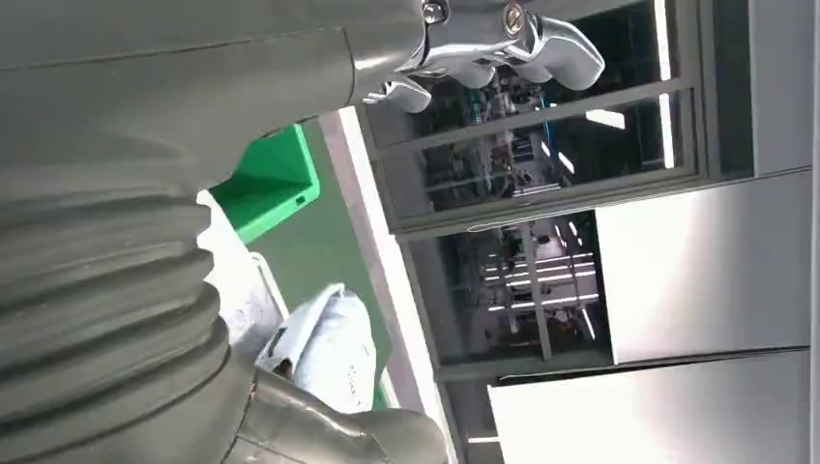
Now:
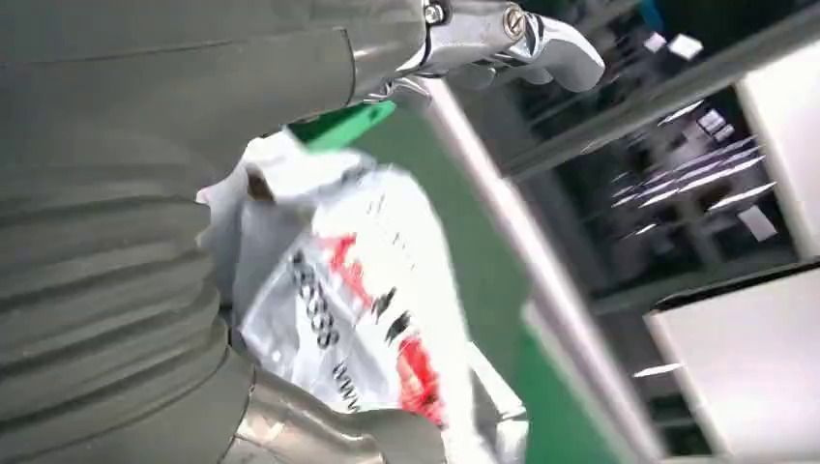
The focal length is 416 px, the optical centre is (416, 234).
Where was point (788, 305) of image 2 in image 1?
[592, 397]
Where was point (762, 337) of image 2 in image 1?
[569, 421]
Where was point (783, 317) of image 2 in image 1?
[586, 406]
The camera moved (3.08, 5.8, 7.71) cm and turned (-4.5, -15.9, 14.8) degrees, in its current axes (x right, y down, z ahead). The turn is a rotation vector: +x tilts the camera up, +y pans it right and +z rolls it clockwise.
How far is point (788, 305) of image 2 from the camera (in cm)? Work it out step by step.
In image 1: (592, 397)
Lens distortion: small
Without the rotation = (592, 397) rotated by (4.5, 15.9, -14.8) degrees = (784, 314)
Shift in y = 314 − 305 = 9 px, too small to triangulate
Estimated depth ≈ 202.2 cm
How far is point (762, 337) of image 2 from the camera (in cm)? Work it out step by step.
In image 1: (569, 421)
Lens distortion: small
Without the rotation = (569, 421) rotated by (4.5, 15.9, -14.8) degrees = (759, 345)
Shift in y = 345 − 337 = 8 px, too small to triangulate
Estimated depth ≈ 210.7 cm
